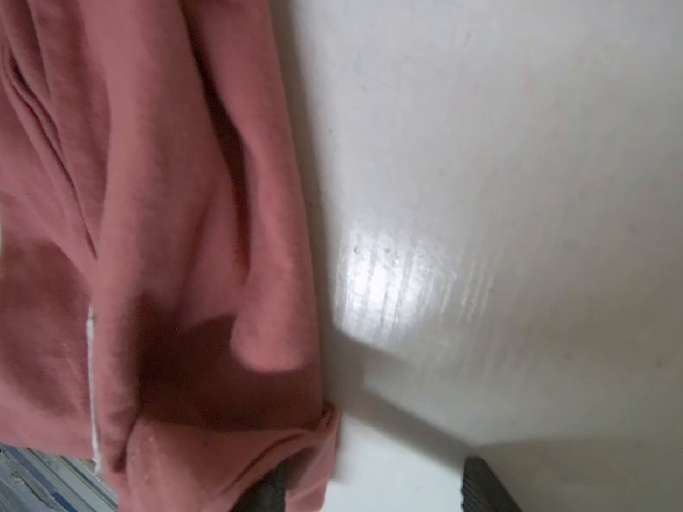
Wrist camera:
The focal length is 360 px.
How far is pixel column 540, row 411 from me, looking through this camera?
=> I'd estimate 7.7 centimetres.
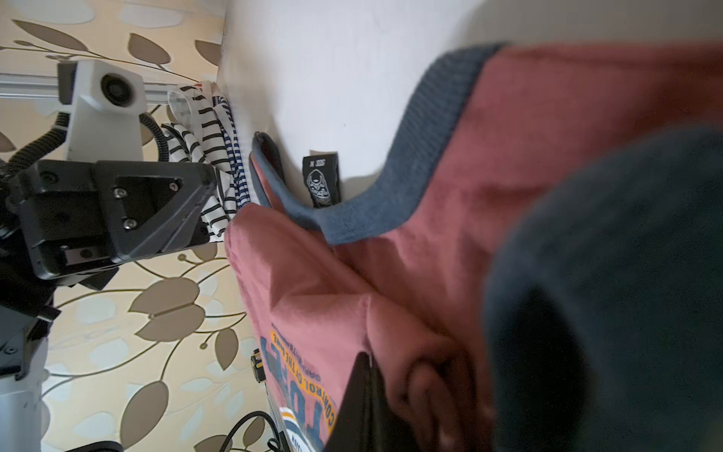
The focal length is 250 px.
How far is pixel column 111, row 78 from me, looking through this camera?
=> I'd estimate 21.1 centimetres.
